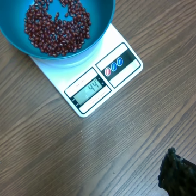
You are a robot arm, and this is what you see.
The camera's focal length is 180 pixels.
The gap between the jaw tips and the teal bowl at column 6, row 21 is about 9.5 in.
